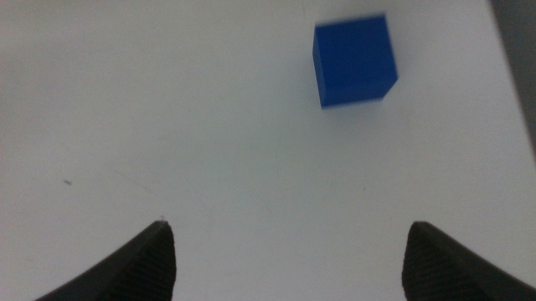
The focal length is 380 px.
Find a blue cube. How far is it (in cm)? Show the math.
Position in the image: (353, 51)
Edge pixels: (348, 21), (360, 100)
Span in pixels = √((360 − 348)² + (100 − 21)²) = 80 px
True span ≈ 5.9 cm
Distance = focal length × true span ÷ span in pixels = 380 × 5.9 ÷ 80 = 28.0 cm
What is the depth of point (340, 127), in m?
0.303
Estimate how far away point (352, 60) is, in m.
0.258
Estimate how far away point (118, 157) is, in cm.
31.4
